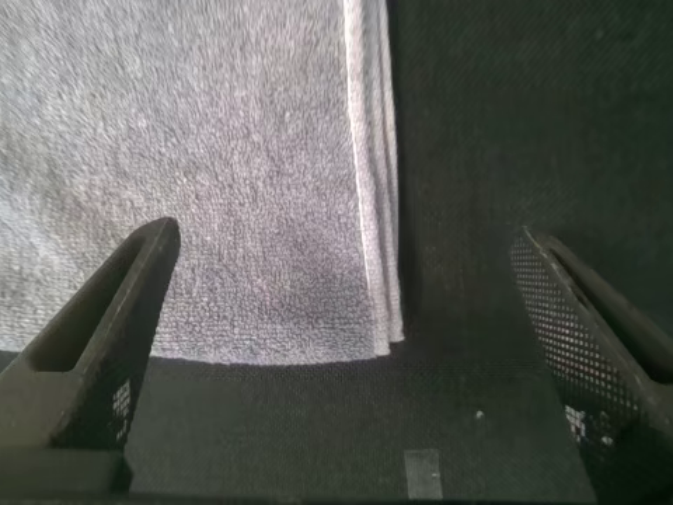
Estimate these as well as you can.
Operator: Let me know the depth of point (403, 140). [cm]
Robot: 16.6 cm
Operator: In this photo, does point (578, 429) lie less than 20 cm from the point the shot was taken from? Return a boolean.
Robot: true
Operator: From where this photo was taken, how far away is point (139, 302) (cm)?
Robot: 9.5 cm
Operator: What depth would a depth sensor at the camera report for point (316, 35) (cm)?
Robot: 15.7 cm
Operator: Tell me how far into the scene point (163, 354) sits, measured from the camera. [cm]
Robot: 18.8 cm
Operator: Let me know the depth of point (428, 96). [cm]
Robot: 16.2 cm
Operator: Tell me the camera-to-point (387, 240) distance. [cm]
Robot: 16.9 cm
